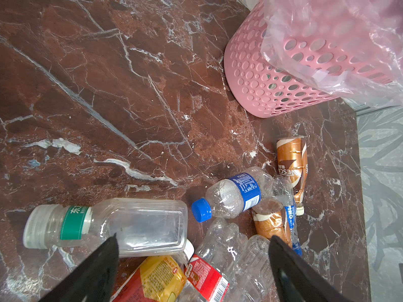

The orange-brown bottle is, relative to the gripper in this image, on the right.
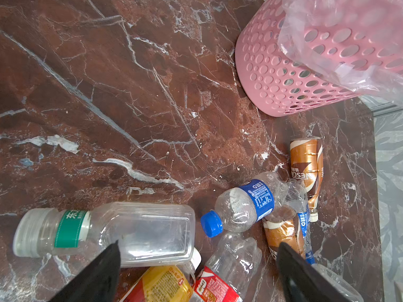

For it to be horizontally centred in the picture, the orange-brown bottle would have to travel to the left.
